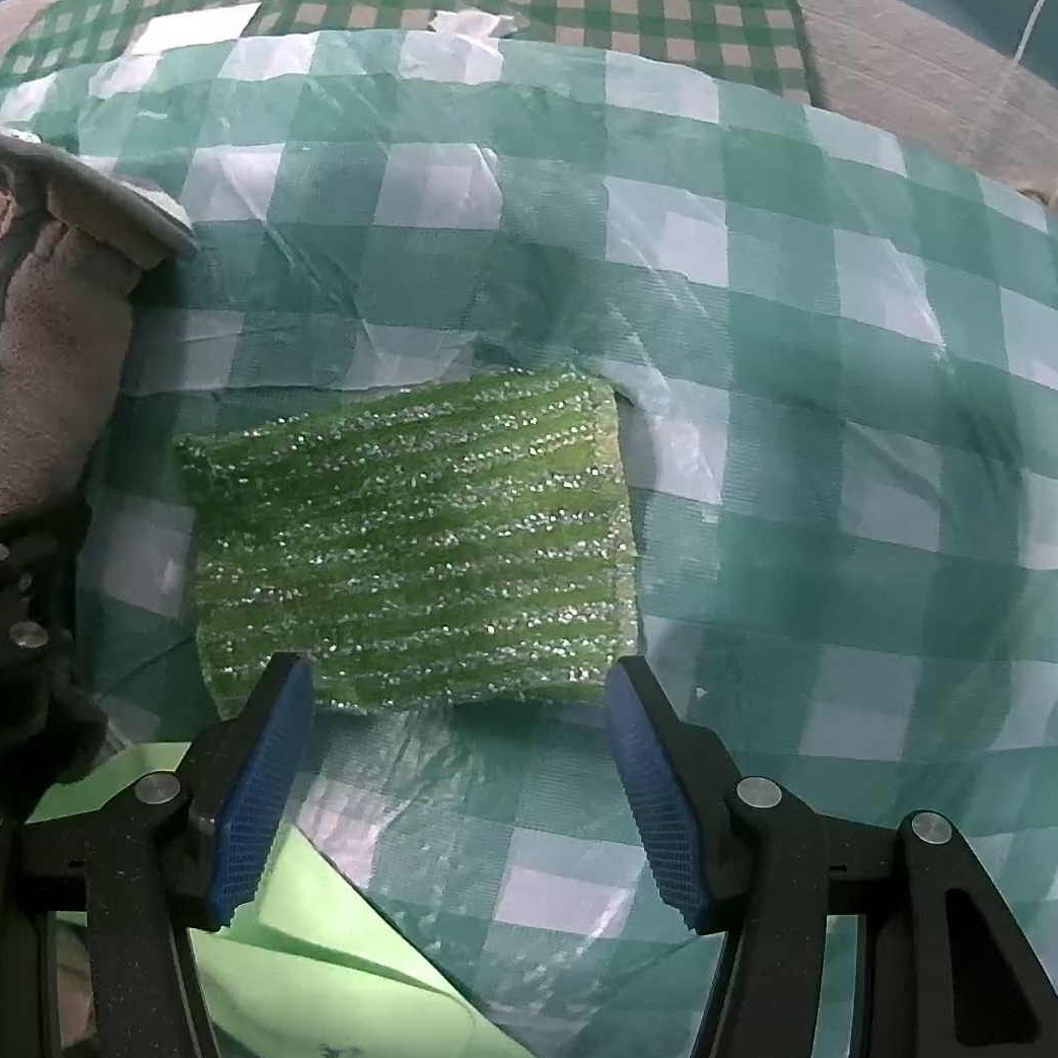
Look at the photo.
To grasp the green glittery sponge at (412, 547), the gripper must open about 7.4 cm.
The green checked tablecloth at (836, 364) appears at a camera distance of 14.4 cm.
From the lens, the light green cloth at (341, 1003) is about 13.9 cm away.
